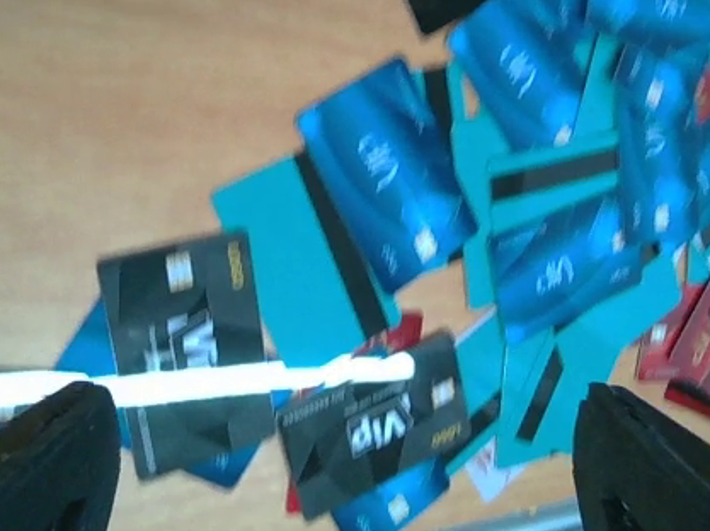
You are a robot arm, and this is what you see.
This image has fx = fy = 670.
- If someone looked at this image through the back of the sheet, on which side of the red card at (x=693, y=358) would they see the black VIP card at (x=353, y=434), left or right?
- Right.
- If the red card at (x=693, y=358) tows the black VIP card at (x=353, y=434) behind it, which way is the pair heading in the image, right or left?
- Right.
